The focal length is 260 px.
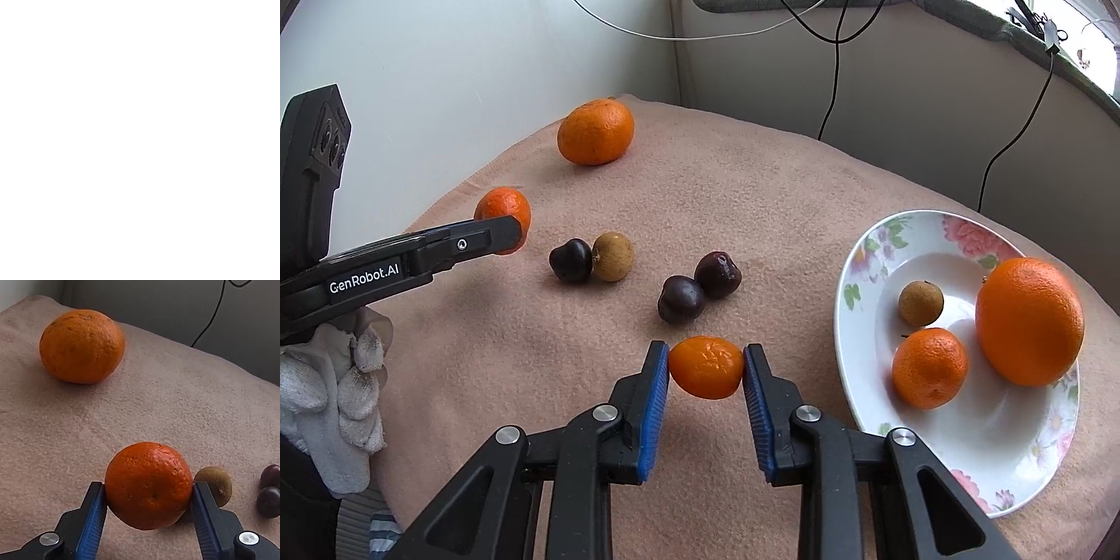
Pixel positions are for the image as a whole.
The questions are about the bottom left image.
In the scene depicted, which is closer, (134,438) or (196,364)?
(134,438)

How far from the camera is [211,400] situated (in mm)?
262

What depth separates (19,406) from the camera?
183 millimetres

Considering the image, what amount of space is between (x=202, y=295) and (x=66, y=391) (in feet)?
1.05

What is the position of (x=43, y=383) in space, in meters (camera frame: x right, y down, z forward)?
(-0.081, -0.031, 0.209)

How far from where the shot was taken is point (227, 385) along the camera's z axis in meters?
0.29

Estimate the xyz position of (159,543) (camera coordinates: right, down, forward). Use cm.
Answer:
(1.1, 7.3, 14.5)

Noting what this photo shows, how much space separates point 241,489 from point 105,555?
122 millimetres

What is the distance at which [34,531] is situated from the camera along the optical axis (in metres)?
0.13

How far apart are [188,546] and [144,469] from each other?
3.04 inches

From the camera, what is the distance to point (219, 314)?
1.388ft

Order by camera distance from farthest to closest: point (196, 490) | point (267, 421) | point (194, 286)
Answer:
point (194, 286)
point (267, 421)
point (196, 490)

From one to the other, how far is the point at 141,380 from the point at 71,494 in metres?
0.14

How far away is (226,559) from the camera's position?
0.223ft

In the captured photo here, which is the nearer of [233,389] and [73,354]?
[73,354]

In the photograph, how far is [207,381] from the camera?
28.9cm

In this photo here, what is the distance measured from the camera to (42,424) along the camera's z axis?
180 millimetres
